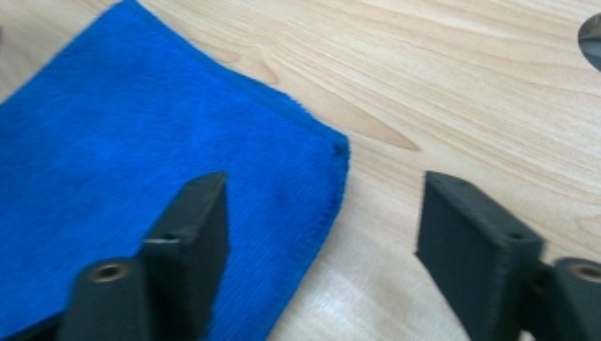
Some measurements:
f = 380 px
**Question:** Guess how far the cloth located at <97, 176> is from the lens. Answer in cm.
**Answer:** It's roughly 15.7cm from the lens.

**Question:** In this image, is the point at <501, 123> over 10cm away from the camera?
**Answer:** yes

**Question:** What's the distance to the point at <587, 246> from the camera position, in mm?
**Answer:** It's about 141mm away.

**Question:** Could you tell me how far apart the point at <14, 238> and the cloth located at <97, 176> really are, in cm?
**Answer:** My estimate is 3.9cm.

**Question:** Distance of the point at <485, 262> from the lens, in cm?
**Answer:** The point at <485, 262> sits about 7.3cm away.

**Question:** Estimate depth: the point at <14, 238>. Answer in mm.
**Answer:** Looks like 148mm.

